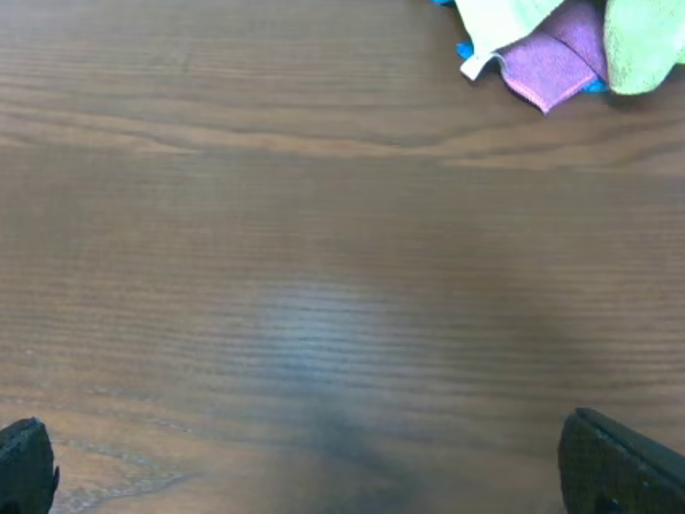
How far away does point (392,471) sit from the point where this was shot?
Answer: 20.0 centimetres.
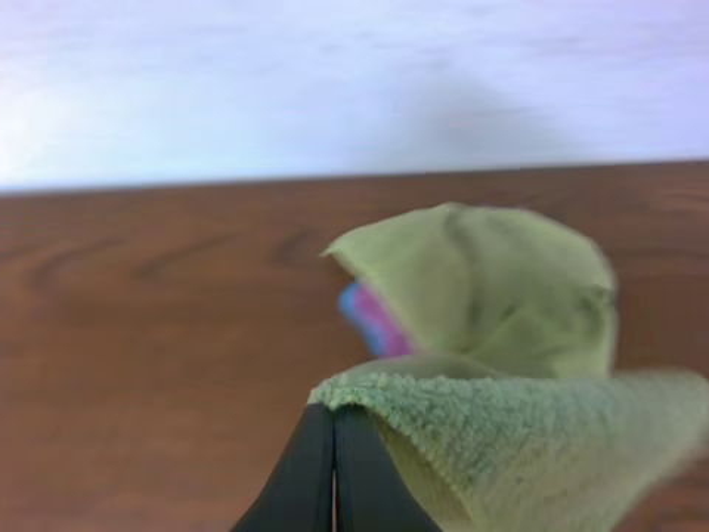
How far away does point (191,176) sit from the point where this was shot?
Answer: 51.2 centimetres.
